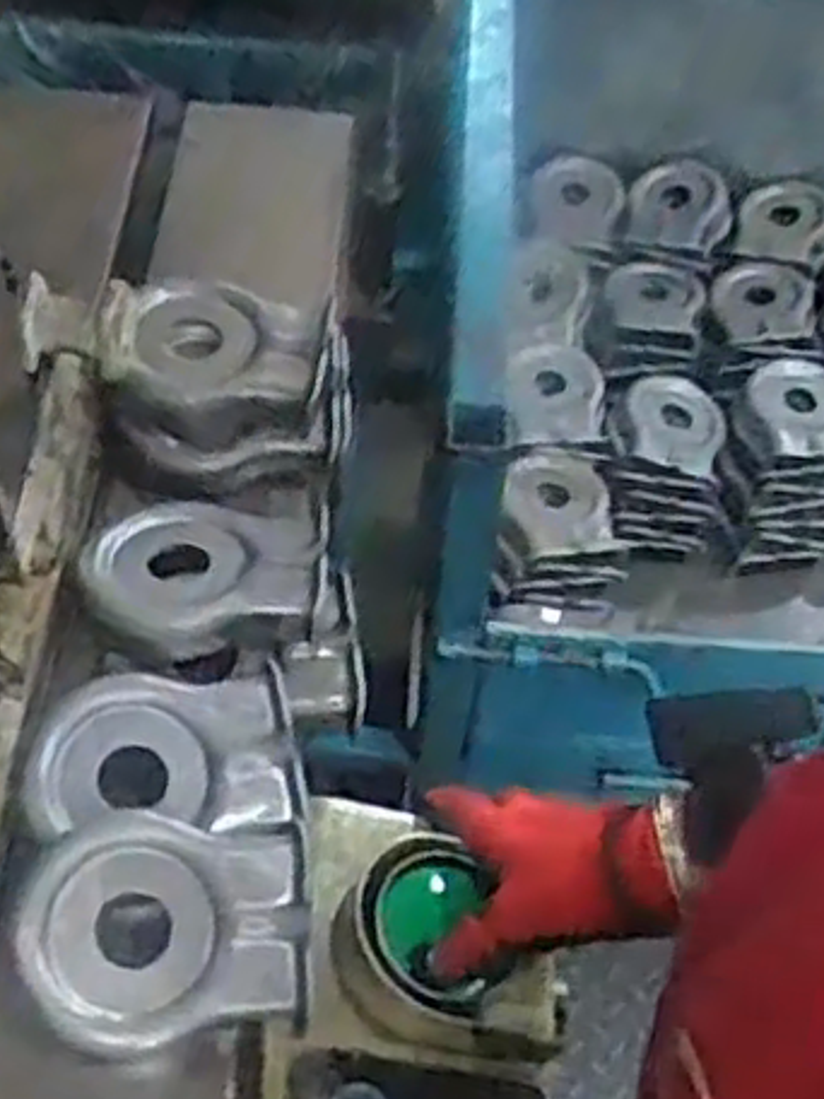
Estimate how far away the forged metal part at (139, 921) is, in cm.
60.4
